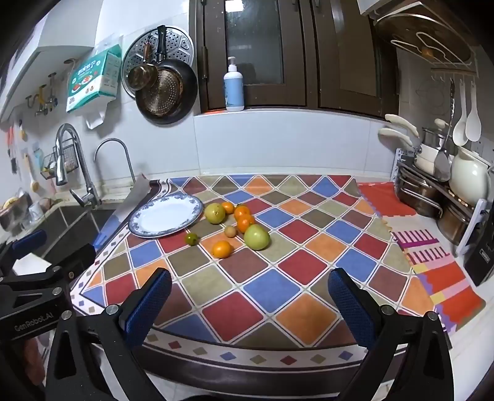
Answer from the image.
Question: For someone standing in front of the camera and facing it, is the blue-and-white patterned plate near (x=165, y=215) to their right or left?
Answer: right

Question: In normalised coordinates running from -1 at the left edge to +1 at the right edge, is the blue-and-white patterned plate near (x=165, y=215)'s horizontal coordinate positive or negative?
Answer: negative

